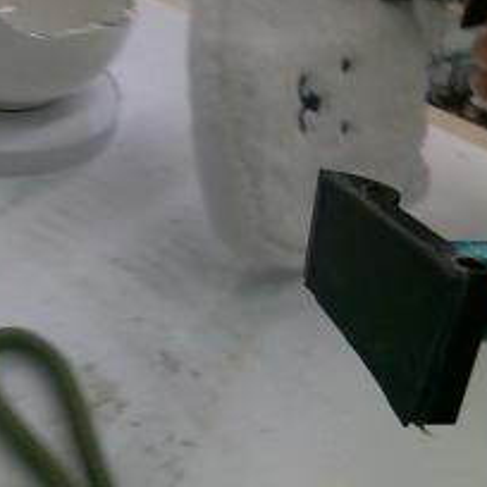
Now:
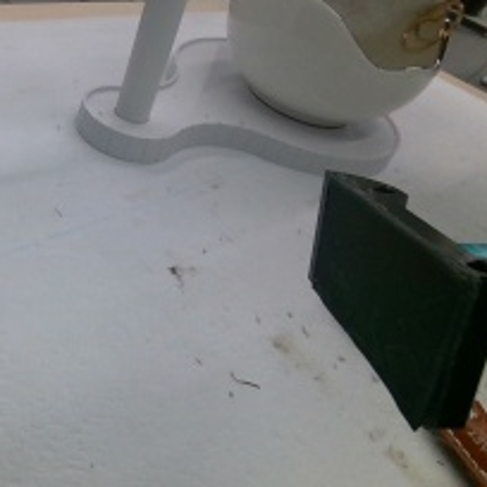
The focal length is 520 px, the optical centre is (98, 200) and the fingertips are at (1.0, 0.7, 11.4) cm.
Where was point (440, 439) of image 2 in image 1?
out of view
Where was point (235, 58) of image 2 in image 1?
out of view
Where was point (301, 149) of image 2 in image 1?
out of view
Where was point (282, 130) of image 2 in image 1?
out of view
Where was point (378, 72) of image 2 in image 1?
[49, 40]
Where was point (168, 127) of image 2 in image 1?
out of view
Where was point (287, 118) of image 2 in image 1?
out of view
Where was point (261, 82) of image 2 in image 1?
out of view
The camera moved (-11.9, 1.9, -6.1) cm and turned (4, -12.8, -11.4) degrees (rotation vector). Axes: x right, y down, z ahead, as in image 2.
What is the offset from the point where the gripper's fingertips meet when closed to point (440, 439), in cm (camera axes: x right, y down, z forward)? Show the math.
Match in image 1: out of view, so can't triangulate
Depth ≈ 18.7 cm
Right of the camera ≈ 12.5 cm
Down from the camera ≈ 8.7 cm
Offset = (right, down, depth) − fingertips = (12.5, 8.7, 18.7) − (1.0, 0.7, 11.4) = (11.5, 8.0, 7.3) cm
Between the fingers? no
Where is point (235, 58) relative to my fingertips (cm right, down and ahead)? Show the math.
Match in image 1: out of view, so can't triangulate
Depth ≈ 34.2 cm
Right of the camera = (x − centre x) × depth / focal length = (235 − 98) × 34.2 / 520 = 9.0 cm
Down from the camera = (y − centre y) × depth / focal length = (58 − 200) × 34.2 / 520 = -9.3 cm
Offset = (right, down, depth) − fingertips = (9.0, -9.3, 34.2) − (1.0, 0.7, 11.4) = (8.0, -10.0, 22.8) cm
Between the fingers? no
